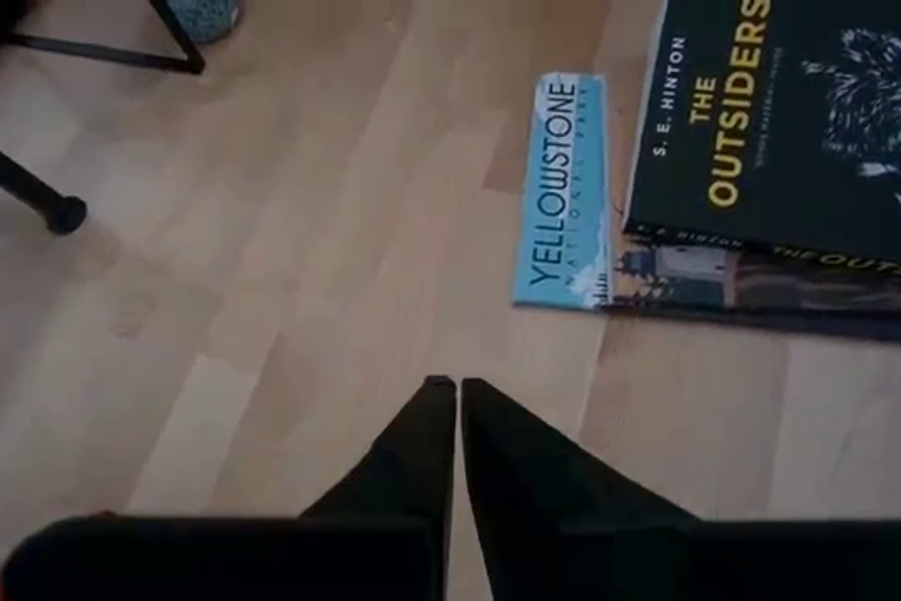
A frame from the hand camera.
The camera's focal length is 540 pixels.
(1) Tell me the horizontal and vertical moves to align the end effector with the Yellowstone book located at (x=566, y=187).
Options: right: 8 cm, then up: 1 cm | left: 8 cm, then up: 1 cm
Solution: right: 8 cm, then up: 1 cm
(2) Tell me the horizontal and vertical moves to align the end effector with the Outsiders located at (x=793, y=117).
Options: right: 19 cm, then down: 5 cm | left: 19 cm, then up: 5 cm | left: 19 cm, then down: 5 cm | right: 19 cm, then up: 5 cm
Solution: right: 19 cm, then up: 5 cm
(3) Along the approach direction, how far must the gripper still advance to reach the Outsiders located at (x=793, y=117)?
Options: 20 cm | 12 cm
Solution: 20 cm
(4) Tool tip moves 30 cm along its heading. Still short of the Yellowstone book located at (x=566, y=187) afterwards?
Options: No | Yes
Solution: No
